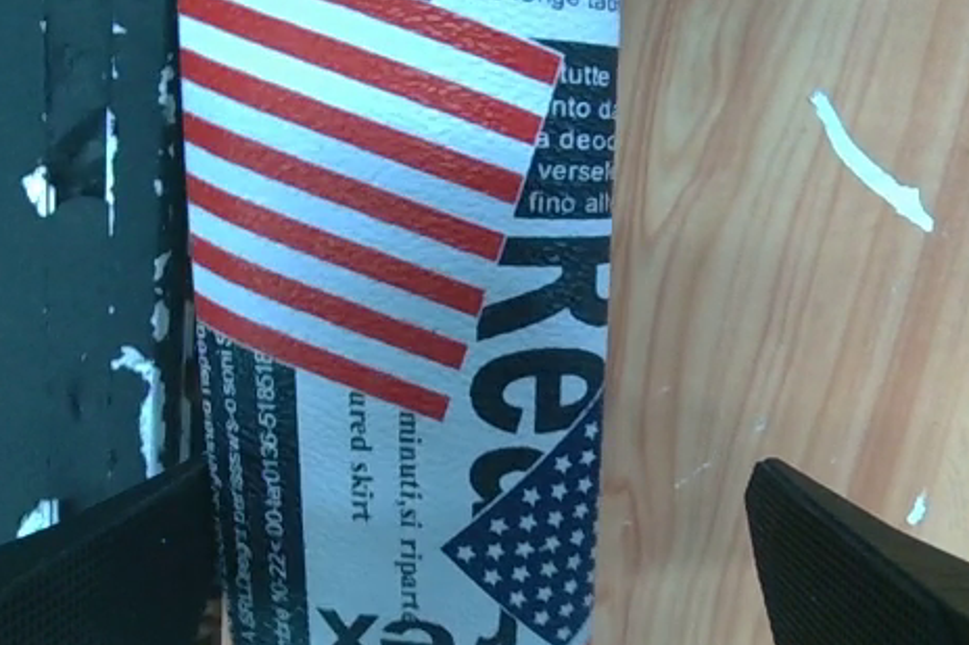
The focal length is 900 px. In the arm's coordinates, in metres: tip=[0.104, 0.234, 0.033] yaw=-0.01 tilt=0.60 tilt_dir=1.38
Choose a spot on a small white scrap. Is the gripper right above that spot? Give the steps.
Small white scrap: pixel (901, 195)
Going straight down, the gripper lands at: (484, 475)
Gap right in the picture ≈ 0.078 m
Gap up in the picture ≈ 0.044 m
Picture right, in the arm's axes = (cos(yaw), sin(yaw)) = (cos(-0.01), sin(-0.01)) = (1.000, -0.010)
Picture up, in the arm's axes = (-sin(yaw), cos(yaw)) = (0.010, 1.000)
Move = gap right × picture right + gap up × picture up = 0.078 × (1.000, -0.010) + 0.044 × (0.010, 1.000) = (0.078, 0.043) m
Goal = tip + move = (0.104, 0.234) + (0.078, 0.043) = (0.182, 0.277) m
Length of the move = √(0.078² + 0.043²) = 0.089 m
Lined up (within 0.02 m)? 0.089 ≥ 0.02, so no
